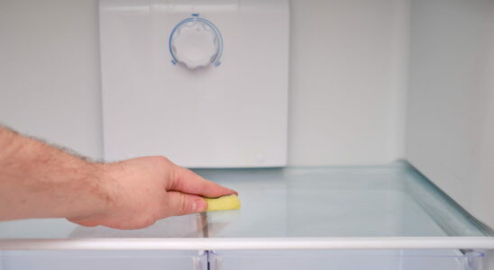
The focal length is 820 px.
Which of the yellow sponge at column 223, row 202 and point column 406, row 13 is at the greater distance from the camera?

The farther one is point column 406, row 13.

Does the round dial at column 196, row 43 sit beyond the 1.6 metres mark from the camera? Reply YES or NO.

NO

